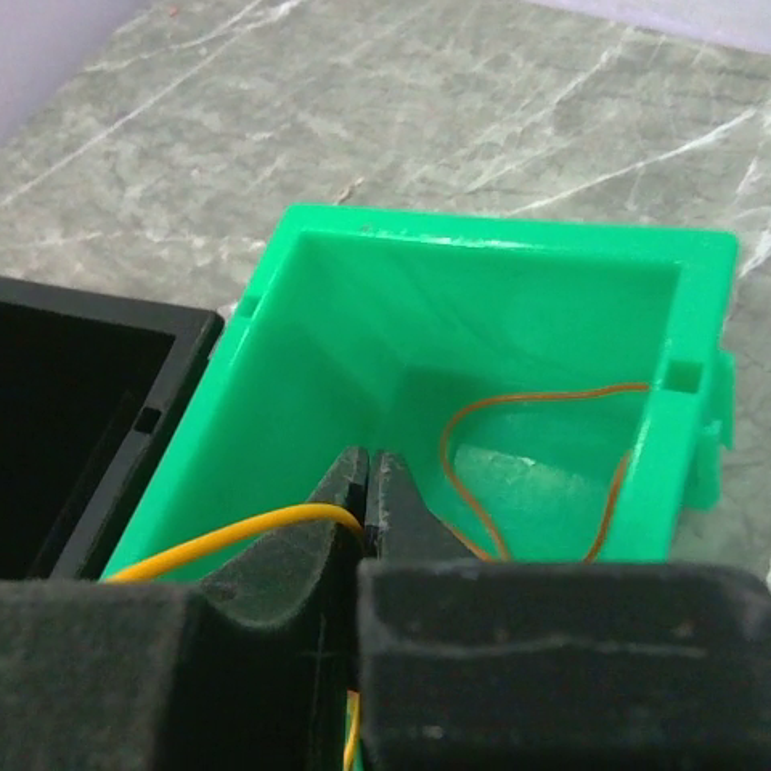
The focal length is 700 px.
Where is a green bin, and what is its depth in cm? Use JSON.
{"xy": [410, 314], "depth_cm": 20.8}
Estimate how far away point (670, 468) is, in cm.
12.7
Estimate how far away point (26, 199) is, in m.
0.414
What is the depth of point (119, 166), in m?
0.392
